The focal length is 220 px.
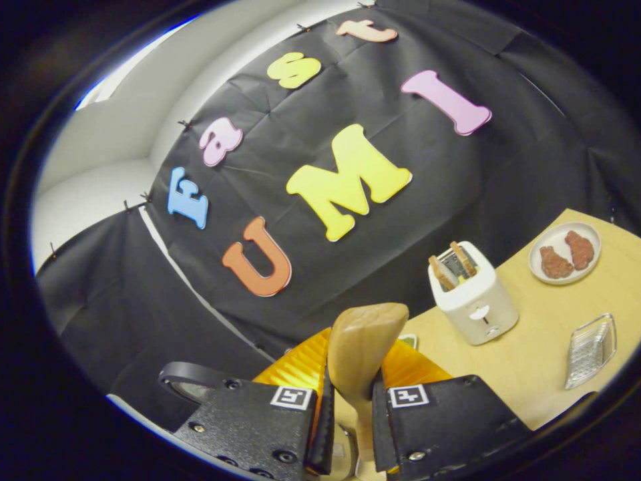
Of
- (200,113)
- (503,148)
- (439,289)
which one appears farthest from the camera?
(200,113)

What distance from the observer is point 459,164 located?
51.0 cm

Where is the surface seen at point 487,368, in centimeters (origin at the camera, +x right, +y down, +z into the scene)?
(29.3, 26.8, 23.3)

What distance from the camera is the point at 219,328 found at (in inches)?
34.34

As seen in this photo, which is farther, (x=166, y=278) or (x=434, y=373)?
(x=166, y=278)

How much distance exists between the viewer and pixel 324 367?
0.298ft

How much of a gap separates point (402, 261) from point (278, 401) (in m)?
0.658

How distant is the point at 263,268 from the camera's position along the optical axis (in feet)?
2.692

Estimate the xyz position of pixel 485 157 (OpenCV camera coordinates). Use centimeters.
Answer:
(48.5, -29.2, 46.5)

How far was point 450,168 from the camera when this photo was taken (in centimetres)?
52.6

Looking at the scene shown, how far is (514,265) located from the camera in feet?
1.299

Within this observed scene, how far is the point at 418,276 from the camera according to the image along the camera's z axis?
0.644 metres

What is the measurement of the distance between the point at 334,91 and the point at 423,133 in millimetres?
363

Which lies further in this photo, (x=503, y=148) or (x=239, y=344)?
(x=239, y=344)

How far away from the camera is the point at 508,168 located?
0.438 m

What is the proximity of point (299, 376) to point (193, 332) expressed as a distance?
115.7 cm

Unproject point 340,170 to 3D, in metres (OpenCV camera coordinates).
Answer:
(0.062, -0.263, 0.674)

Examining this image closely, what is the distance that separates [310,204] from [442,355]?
64.6cm

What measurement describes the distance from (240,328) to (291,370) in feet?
3.042

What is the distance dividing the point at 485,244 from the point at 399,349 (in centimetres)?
64.6

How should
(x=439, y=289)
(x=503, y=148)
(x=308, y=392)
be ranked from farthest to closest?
(x=503, y=148), (x=439, y=289), (x=308, y=392)

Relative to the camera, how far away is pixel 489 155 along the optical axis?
456 mm

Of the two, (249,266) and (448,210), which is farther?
(249,266)
